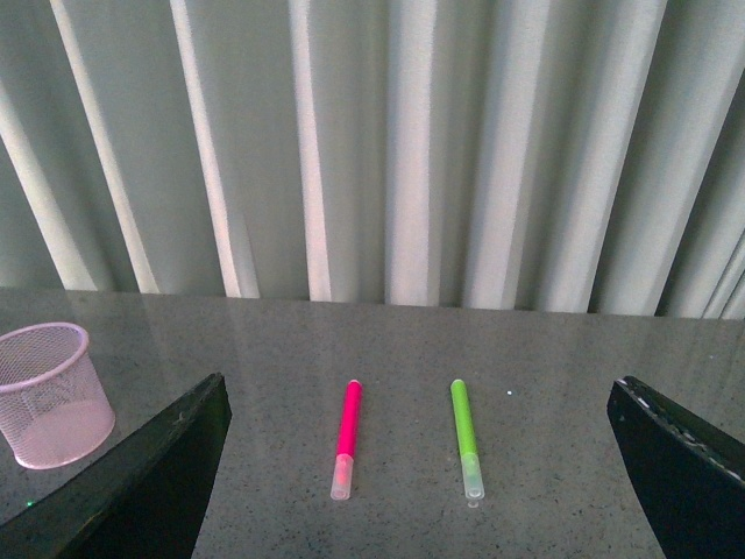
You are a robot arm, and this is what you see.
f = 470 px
**Question:** Could you tell me the side and height adjustment to line the gripper up with the pink pen?
1. left: 1.2 inches; down: 10.3 inches
2. right: 1.2 inches; down: 10.3 inches
3. right: 1.2 inches; up: 10.3 inches
4. left: 1.2 inches; up: 10.3 inches
**Answer:** 1.

**Question:** Could you tell me the side and height adjustment to line the gripper up with the green marker?
1. right: 3.0 inches; up: 10.4 inches
2. left: 3.0 inches; down: 10.4 inches
3. right: 3.0 inches; down: 10.4 inches
4. left: 3.0 inches; up: 10.4 inches
**Answer:** 3.

**Question:** How far past the fingertips, in the pointing direction, is the pink pen?
1. 5.6 inches
2. 1.8 inches
3. 3.2 inches
4. 9.7 inches
**Answer:** 4.

**Question:** How far is the green marker in front of your fingers, counting only the direction they point?
1. 9.3 inches
2. 4.8 inches
3. 34.2 inches
4. 17.8 inches
**Answer:** 1.

